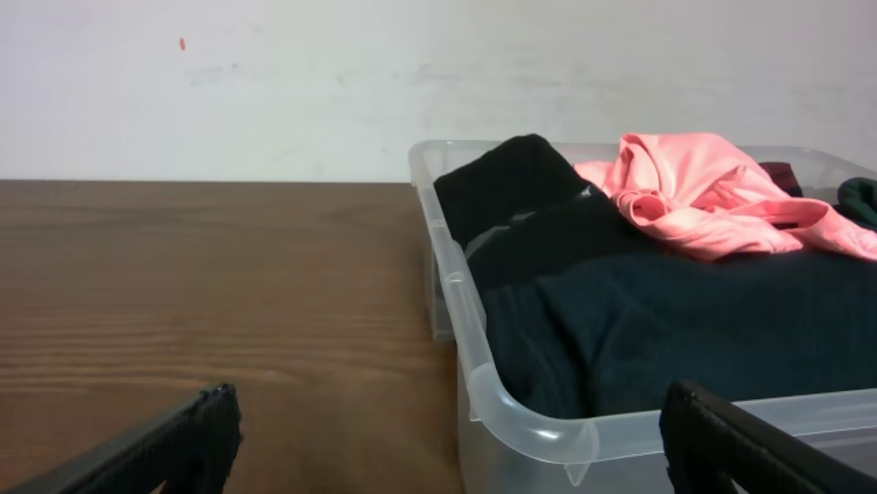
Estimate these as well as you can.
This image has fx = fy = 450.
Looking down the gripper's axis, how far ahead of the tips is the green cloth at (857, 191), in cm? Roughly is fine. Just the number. 23
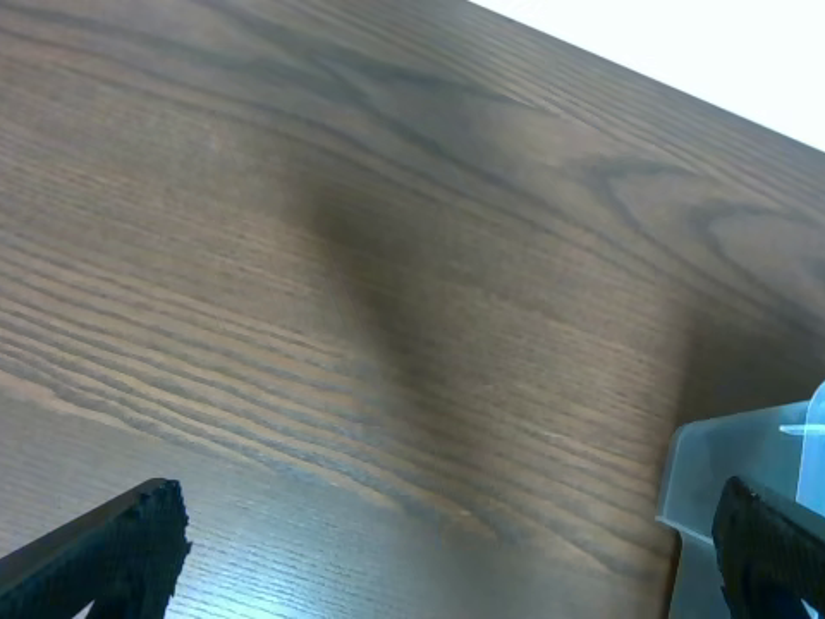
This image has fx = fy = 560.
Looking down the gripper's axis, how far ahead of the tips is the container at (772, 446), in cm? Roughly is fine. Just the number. 14
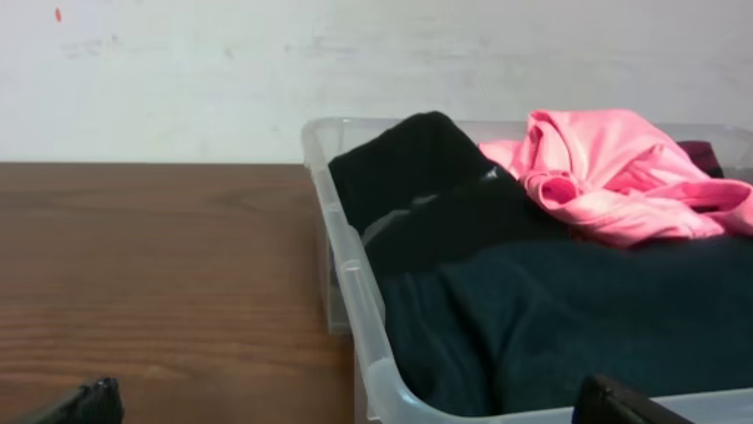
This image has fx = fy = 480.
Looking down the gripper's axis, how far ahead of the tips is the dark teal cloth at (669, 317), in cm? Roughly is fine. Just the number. 9
